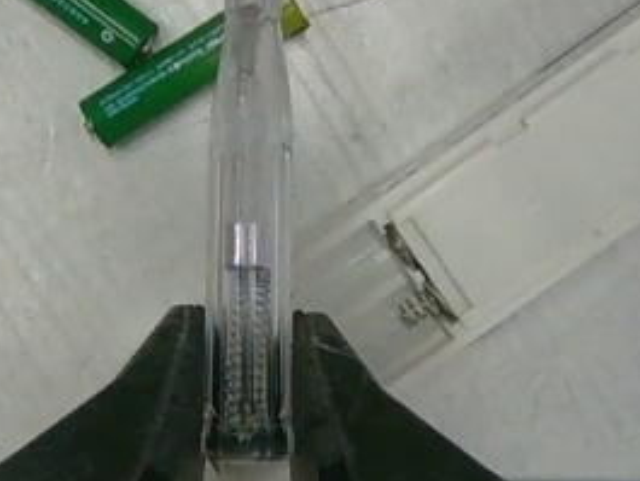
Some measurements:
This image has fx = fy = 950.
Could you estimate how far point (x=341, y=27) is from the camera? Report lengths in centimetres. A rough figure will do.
18 centimetres.
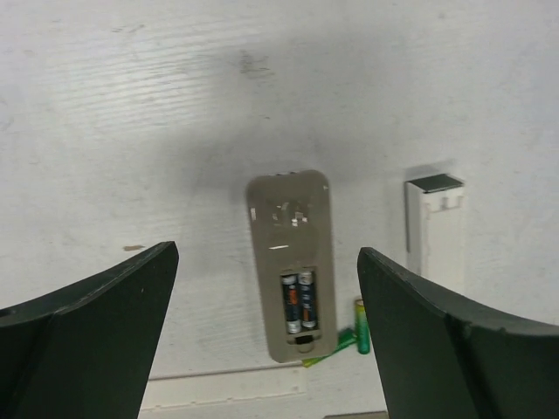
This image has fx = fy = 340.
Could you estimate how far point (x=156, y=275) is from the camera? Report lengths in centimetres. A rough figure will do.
13 centimetres.
